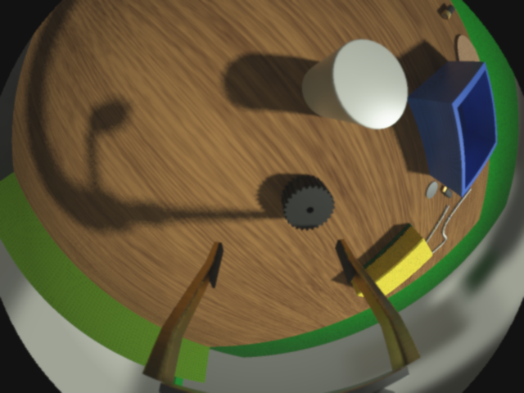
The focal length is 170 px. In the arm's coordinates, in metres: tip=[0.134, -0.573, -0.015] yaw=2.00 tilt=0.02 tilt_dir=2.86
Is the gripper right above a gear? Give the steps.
Gear: pixel (306, 200)
Spot straight below the gripper: (277, 215)
Offset right in the image ≈ 0.019 m
Offset up in the image ≈ 0.029 m
Image right, in the arm's axes = (cos(yaw), sin(yaw)) = (cos(2.00), sin(2.00)) = (-0.416, 0.909)
Image up, in the arm's axes = (-sin(yaw), cos(yaw)) = (-0.909, -0.416)
Move = offset right · image right + offset up · image up = 0.019 · (-0.416, 0.909) + 0.029 · (-0.909, -0.416) = (-0.034, 0.005) m
Goal = tip + move = (0.134, -0.573) + (-0.034, 0.005) = (0.100, -0.568) m
Length of the move = √((-0.034)² + 0.005²) = 0.034 m
Lined up (within 0.02 m)? 0.034 ≥ 0.02, so no
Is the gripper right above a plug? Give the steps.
Plug: pixel (447, 191)
Spot straight below the gripper: (277, 215)
Offset right in the image ≈ 0.232 m
Offset up in the image ≈ 0.025 m
Image right, in the arm's axes = (cos(yaw), sin(yaw)) = (cos(2.00), sin(2.00)) = (-0.416, 0.909)
Image up, in the arm's axes = (-sin(yaw), cos(yaw)) = (-0.909, -0.416)
Move = offset right · image right + offset up · image up = 0.232 · (-0.416, 0.909) + 0.025 · (-0.909, -0.416) = (-0.119, 0.200) m
Goal = tip + move = (0.134, -0.573) + (-0.119, 0.200) = (0.015, -0.373) m
Length of the move = √((-0.119)² + 0.200²) = 0.233 m
Lined up (within 0.02 m)? 0.233 ≥ 0.02, so no
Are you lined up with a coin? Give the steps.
Coin: pixel (431, 189)
Spot straight below the gripper: (277, 215)
Offset right in the image ≈ 0.194 m
Offset up in the image ≈ 0.025 m
Image right, in the arm's axes = (cos(yaw), sin(yaw)) = (cos(2.00), sin(2.00)) = (-0.416, 0.909)
Image up, in the arm's axes = (-sin(yaw), cos(yaw)) = (-0.909, -0.416)
Move = offset right · image right + offset up · image up = 0.194 · (-0.416, 0.909) + 0.025 · (-0.909, -0.416) = (-0.103, 0.166) m
Goal = tip + move = (0.134, -0.573) + (-0.103, 0.166) = (0.031, -0.407) m
Length of the move = √((-0.103)² + 0.166²) = 0.195 m
Lined up (within 0.02 m)? 0.195 ≥ 0.02, so no
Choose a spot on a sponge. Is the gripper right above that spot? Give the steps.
Sponge: pixel (397, 260)
Spot straight below the gripper: (277, 215)
Offset right in the image ≈ 0.148 m
Offset up in the image ≈ -0.056 m
Image right, in the arm's axes = (cos(yaw), sin(yaw)) = (cos(2.00), sin(2.00)) = (-0.416, 0.909)
Image up, in the arm's axes = (-sin(yaw), cos(yaw)) = (-0.909, -0.416)
Move = offset right · image right + offset up · image up = 0.148 · (-0.416, 0.909) + (-0.056) · (-0.909, -0.416) = (-0.011, 0.158) m
Goal = tip + move = (0.134, -0.573) + (-0.011, 0.158) = (0.123, -0.415) m
Length of the move = √((-0.011)² + 0.158²) = 0.158 m
Lined up (within 0.02 m)? 0.158 ≥ 0.02, so no
